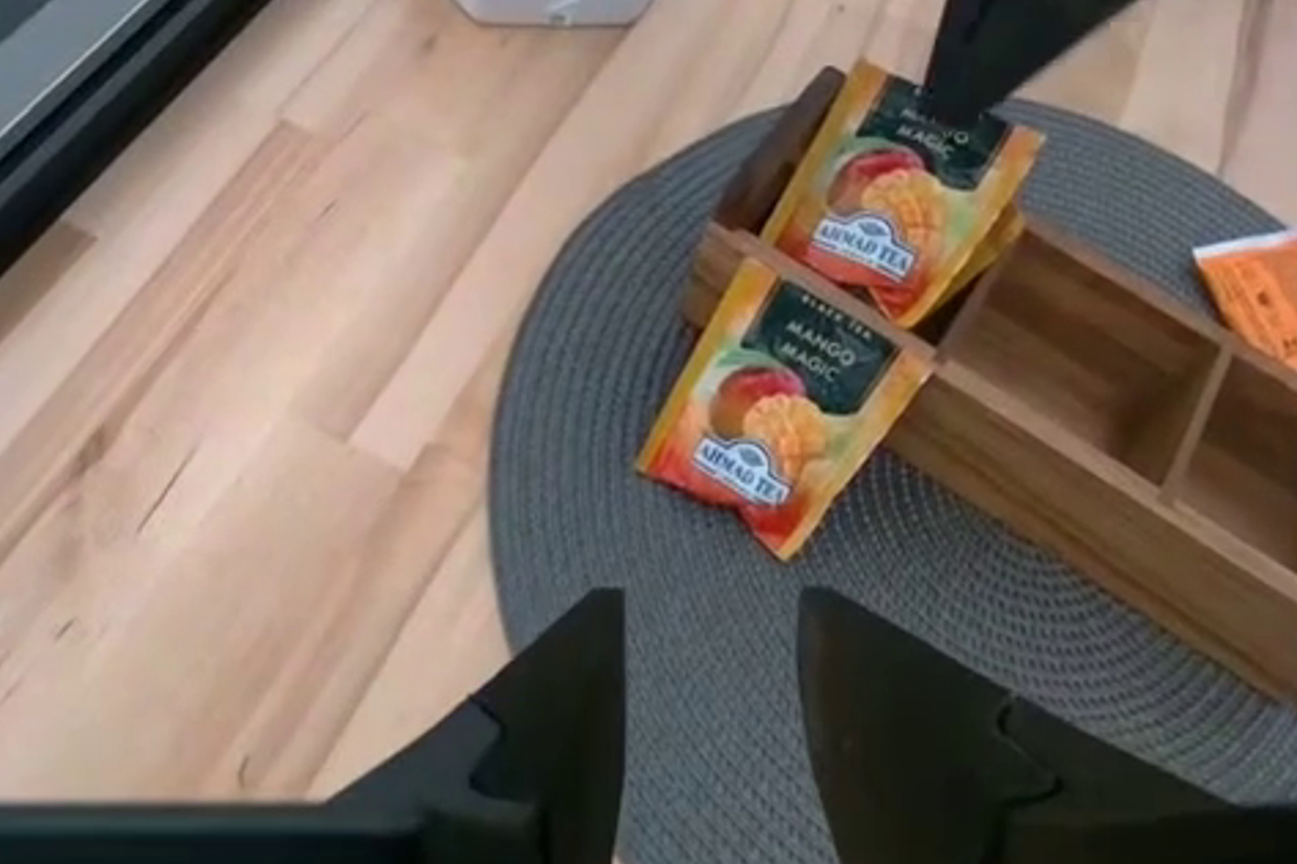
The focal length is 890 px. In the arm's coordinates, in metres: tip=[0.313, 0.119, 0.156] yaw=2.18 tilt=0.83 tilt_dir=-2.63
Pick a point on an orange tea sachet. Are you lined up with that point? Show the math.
Orange tea sachet: at (796, 385)
Spot straight below the gripper: (613, 804)
Gap right in the picture ≈ 0.052 m
Gap up in the picture ≈ 0.120 m
Picture right, in the arm's axes = (cos(yaw), sin(yaw)) = (cos(2.18), sin(2.18)) = (-0.572, 0.820)
Picture up, in the arm's axes = (-sin(yaw), cos(yaw)) = (-0.820, -0.572)
Move = gap right · picture right + gap up · picture up = 0.052 · (-0.572, 0.820) + 0.120 · (-0.820, -0.572) = (-0.128, -0.026) m
Goal = tip + move = (0.313, 0.119) + (-0.128, -0.026) = (0.185, 0.093) m
Length of the move = √((-0.128)² + (-0.026)²) = 0.131 m
Lined up (within 0.02 m)? 0.131 ≥ 0.02, so no
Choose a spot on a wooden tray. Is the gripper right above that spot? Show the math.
Wooden tray: at (1235, 500)
Spot straight below the gripper: (613, 804)
Gap right in the picture ≈ 0.215 m
Gap up in the picture ≈ 0.101 m
Picture right, in the arm's axes = (cos(yaw), sin(yaw)) = (cos(2.18), sin(2.18)) = (-0.572, 0.820)
Picture up, in the arm's axes = (-sin(yaw), cos(yaw)) = (-0.820, -0.572)
Move = gap right · picture right + gap up · picture up = 0.215 · (-0.572, 0.820) + 0.101 · (-0.820, -0.572) = (-0.206, 0.119) m
Goal = tip + move = (0.313, 0.119) + (-0.206, 0.119) = (0.107, 0.238) m
Length of the move = √((-0.206)² + 0.119²) = 0.238 m
Lined up (within 0.02 m)? 0.238 ≥ 0.02, so no
